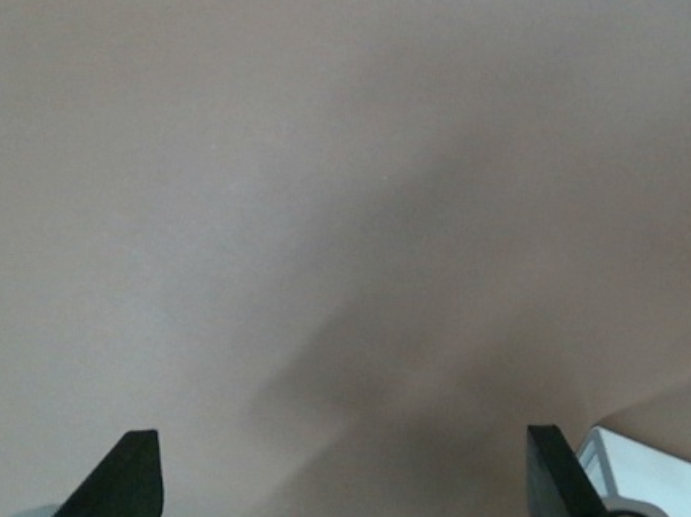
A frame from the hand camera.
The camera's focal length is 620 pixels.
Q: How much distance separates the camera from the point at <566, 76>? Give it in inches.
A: about 15.2 inches
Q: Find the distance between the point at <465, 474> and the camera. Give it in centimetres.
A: about 54.3 centimetres
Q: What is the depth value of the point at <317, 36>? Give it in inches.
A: about 16.1 inches
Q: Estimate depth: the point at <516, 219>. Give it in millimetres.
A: about 436 millimetres
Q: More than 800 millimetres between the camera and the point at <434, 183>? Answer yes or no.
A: no
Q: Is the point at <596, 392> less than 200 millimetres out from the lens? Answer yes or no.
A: no
